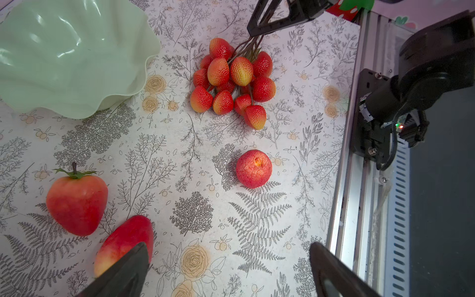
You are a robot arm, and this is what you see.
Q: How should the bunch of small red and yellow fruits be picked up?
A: Gently, by the stems at the top.
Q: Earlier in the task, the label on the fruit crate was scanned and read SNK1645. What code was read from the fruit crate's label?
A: SNK1645
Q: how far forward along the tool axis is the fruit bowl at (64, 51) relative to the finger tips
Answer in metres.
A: 0.266 m
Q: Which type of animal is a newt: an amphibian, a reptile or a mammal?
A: An amphibian.
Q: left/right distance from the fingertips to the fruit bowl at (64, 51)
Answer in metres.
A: Left 0.279 m
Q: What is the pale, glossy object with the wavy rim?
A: It is a bowl.
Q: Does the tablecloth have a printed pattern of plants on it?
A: Yes, the tablecloth is printed with ferns, flowers and other plants.
